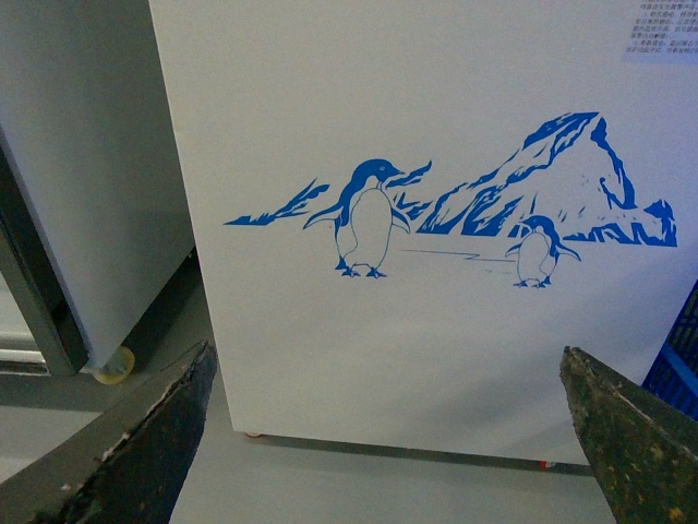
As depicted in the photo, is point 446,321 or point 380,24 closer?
point 380,24

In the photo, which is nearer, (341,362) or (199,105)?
(199,105)

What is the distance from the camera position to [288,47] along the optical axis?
0.346 metres

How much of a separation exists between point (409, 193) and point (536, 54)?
0.148 metres

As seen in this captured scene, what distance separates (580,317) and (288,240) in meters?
0.316

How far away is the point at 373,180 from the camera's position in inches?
15.69

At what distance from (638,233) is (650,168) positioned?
61 millimetres

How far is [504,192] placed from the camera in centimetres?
39.1

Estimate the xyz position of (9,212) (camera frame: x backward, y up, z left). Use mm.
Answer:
(-501, 65, 395)

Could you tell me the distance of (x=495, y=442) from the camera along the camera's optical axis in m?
0.575

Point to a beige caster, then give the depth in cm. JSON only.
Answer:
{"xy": [113, 368], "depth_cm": 73.9}

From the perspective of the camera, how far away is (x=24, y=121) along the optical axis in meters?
0.508

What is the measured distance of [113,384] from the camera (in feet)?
2.441

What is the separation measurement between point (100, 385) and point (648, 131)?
2.740 feet

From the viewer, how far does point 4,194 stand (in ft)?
1.615

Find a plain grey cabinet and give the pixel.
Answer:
(87,164)

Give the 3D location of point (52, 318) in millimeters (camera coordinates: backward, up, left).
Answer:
(-579, -67, 398)

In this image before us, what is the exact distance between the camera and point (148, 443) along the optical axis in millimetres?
73

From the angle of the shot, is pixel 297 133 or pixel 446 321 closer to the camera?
pixel 297 133
